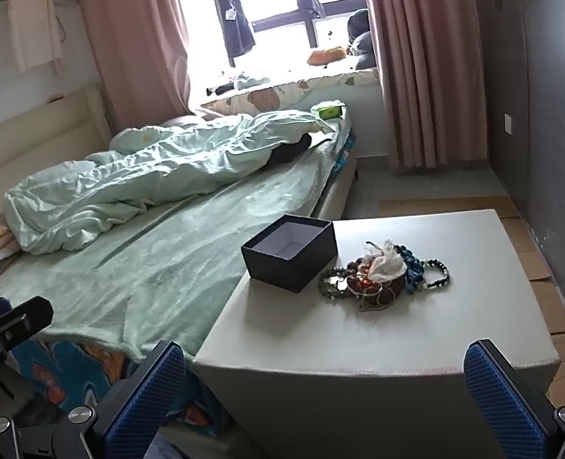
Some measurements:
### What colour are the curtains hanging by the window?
Dusty pink

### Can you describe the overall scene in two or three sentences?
This is a bedroom with an unmade bed covered in pale green bedding, next to a bright window with a cluttered sill. In the foreground, an open black box and a pile of beaded jewellery sit on a pale, flat-topped piece of furniture. Parts of a gripper with blue textured pads show at the lower edges of the view.

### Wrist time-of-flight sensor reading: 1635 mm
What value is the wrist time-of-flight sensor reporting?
The wrist time-of-flight sensor is reporting 1635 mm.

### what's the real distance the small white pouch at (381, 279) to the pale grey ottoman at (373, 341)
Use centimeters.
9 cm

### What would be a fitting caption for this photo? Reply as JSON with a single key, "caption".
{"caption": "Beaded jewellery and an open box on a white surface beside an unmade bed"}

